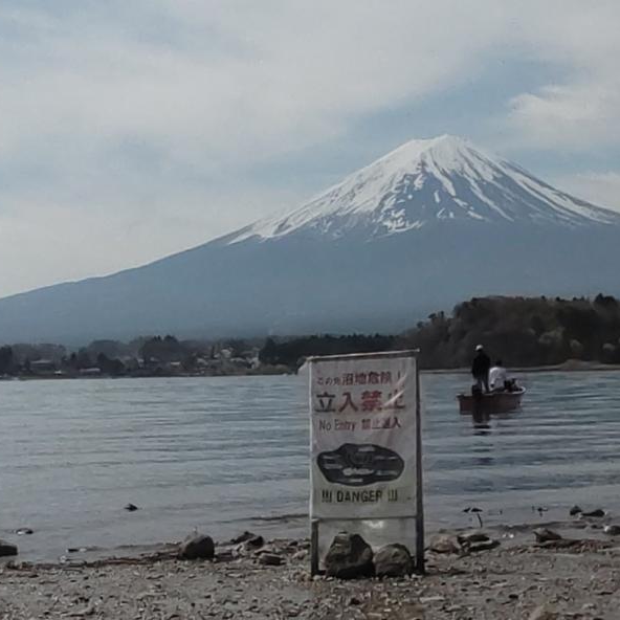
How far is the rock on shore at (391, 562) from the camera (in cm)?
957.8
